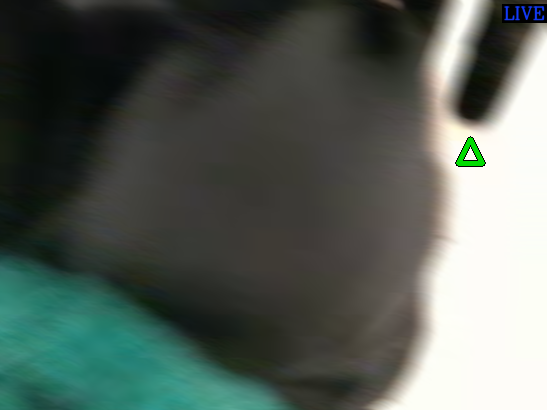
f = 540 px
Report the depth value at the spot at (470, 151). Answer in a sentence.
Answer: The z-distance from the camera to the spot at (470, 151) is 19.9 inches.
